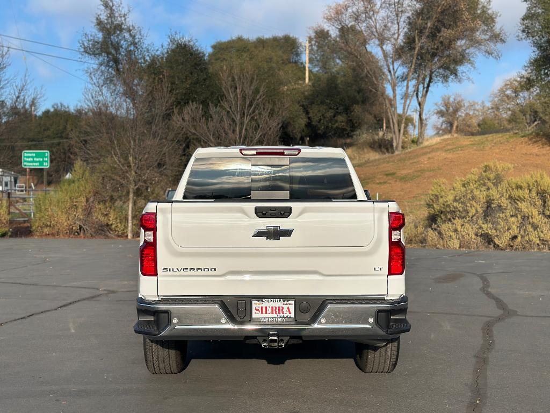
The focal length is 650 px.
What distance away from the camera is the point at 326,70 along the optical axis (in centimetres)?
6294

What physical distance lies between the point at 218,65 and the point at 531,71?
1904 cm

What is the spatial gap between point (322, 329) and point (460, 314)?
13.8 feet

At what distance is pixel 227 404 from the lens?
4.99 m

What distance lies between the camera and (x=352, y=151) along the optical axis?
5131 cm

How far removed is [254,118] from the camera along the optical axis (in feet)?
95.7

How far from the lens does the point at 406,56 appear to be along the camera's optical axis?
150 ft

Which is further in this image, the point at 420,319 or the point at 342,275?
the point at 420,319

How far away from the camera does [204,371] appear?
5930 millimetres

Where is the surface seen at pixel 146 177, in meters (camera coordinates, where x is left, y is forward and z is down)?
(4.51, 22.81, -1.01)

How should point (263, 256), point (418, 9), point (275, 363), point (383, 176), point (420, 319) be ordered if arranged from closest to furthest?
point (263, 256), point (275, 363), point (420, 319), point (383, 176), point (418, 9)

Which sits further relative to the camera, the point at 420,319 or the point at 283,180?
the point at 420,319

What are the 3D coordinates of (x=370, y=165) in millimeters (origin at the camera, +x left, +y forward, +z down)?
(-6040, 40969, -2588)

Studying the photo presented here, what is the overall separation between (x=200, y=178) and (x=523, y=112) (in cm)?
6309

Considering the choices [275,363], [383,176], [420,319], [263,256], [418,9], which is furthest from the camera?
[418,9]

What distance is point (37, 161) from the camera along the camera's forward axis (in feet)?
89.9

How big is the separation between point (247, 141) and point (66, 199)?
789 cm

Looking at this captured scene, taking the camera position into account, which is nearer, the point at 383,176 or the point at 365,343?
the point at 365,343

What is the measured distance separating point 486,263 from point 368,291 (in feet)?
32.4

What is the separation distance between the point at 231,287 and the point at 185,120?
25202 mm

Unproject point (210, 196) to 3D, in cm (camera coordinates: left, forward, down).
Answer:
(61, 621, -9)

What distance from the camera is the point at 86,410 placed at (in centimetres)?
482

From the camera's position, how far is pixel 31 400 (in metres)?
5.06
